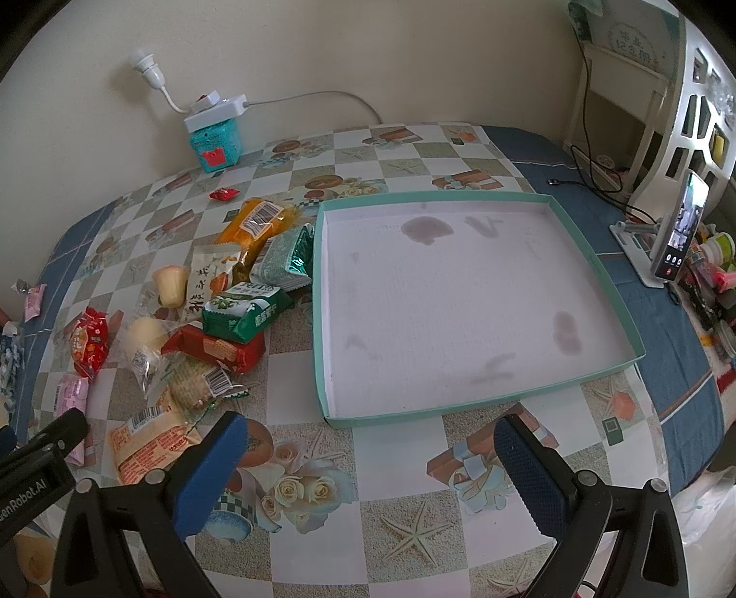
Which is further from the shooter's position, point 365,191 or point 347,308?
point 365,191

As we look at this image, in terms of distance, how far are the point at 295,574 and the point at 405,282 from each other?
0.258 m

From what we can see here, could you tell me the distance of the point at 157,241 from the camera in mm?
358

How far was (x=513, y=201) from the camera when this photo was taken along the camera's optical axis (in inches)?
12.68

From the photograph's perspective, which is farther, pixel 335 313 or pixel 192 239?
pixel 192 239

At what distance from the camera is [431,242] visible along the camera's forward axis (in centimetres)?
30.3

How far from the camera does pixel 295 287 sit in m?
0.255

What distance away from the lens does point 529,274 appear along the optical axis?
0.895 feet

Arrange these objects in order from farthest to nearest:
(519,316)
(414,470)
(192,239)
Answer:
1. (192,239)
2. (519,316)
3. (414,470)

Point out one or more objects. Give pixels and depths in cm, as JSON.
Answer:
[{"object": "teal tray", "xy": [599, 272], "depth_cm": 24.7}]

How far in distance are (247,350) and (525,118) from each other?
0.700 metres

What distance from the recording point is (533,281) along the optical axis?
26.7 centimetres

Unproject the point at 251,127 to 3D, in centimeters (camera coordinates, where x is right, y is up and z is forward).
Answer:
(-22.4, 34.1, 47.7)

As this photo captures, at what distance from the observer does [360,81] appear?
44.3 cm

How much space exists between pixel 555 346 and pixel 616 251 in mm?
220

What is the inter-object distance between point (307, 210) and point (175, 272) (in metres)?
0.174

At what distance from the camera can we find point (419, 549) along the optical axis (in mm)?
138

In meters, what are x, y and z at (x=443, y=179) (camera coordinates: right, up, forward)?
(0.104, 0.168, 0.381)
